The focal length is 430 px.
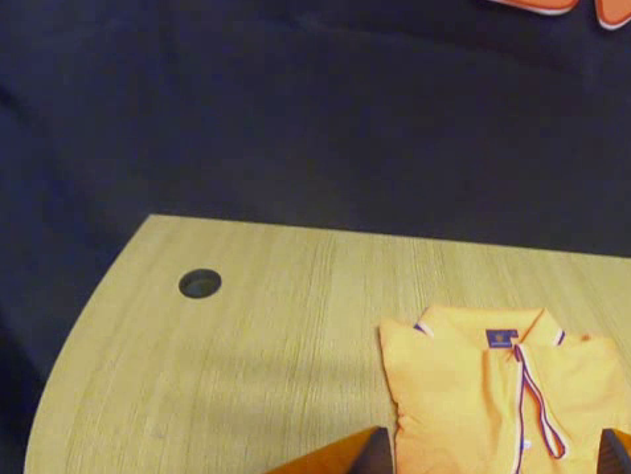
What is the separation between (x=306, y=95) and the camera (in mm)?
452

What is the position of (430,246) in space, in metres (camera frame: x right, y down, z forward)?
(0.171, 0.017, 0.614)

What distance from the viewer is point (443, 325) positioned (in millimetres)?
463

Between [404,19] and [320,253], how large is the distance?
14.16 inches

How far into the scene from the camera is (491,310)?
19.25 inches

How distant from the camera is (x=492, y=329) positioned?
0.463 metres

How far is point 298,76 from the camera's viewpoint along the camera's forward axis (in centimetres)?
43.8

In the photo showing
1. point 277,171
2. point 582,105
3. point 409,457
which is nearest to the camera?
point 409,457

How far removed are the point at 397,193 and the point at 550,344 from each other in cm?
29.2

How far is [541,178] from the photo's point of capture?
0.492 metres

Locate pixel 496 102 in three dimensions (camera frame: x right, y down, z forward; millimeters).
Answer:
(193, -179, 429)

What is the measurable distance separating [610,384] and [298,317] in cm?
36.9

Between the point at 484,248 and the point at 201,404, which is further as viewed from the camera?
the point at 484,248

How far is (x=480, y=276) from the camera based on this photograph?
0.554 meters

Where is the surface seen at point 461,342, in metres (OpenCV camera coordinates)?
(0.158, 0.136, 0.441)

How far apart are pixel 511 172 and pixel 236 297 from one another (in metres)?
0.390

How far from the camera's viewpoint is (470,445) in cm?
32.5

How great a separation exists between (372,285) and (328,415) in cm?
21.9

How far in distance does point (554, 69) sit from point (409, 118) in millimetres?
180

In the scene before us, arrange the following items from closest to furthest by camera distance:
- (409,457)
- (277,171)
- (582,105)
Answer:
1. (409,457)
2. (582,105)
3. (277,171)

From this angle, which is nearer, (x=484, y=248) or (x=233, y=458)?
(x=233, y=458)

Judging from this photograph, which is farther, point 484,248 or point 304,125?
point 484,248

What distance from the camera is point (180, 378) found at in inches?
16.11
